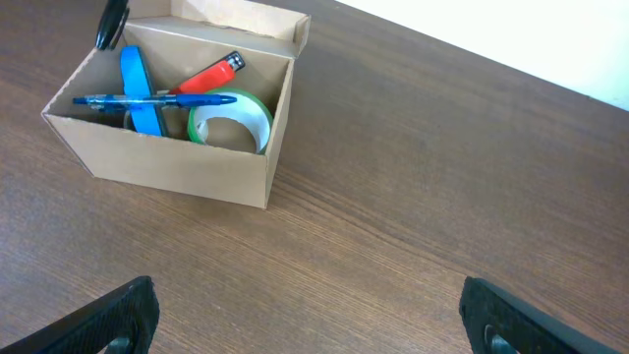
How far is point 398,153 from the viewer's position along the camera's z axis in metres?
0.428

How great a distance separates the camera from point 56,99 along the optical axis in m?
0.273

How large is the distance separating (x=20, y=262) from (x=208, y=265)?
0.170 metres

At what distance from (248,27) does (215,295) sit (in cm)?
35.7

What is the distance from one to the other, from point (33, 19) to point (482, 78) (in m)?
0.701

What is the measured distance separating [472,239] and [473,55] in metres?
0.367

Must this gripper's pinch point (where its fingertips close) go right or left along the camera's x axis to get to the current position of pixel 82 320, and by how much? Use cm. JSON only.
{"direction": "left", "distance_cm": 4.8}

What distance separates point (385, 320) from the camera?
0.315 m

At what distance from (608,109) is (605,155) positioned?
0.399 ft

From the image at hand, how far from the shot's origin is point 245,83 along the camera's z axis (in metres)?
0.376

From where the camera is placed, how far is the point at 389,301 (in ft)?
1.066

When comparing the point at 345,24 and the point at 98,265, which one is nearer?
the point at 98,265

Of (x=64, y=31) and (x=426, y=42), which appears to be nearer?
(x=64, y=31)

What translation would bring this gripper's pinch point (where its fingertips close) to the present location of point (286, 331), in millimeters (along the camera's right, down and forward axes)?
(-23, 111, 202)

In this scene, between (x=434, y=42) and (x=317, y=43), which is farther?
(x=434, y=42)

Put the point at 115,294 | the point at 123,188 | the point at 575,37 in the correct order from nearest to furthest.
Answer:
the point at 115,294
the point at 123,188
the point at 575,37

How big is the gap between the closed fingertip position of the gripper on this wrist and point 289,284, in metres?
0.237

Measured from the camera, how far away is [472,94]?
0.515 m

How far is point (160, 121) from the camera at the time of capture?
30.8 cm

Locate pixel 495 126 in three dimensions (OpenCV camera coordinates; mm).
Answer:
(281, -76, 484)

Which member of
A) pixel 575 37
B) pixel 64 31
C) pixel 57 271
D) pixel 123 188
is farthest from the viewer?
pixel 575 37

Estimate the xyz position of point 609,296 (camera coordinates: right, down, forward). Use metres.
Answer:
(0.343, 0.139, 0.365)

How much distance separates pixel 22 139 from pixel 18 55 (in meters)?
0.146

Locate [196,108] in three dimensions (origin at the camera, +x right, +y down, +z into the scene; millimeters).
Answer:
(-118, -69, 326)

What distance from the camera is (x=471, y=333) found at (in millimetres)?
90

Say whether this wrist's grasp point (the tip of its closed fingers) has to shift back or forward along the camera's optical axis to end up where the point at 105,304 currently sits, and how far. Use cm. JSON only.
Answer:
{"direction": "back", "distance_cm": 2.2}

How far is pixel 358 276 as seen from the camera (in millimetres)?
333
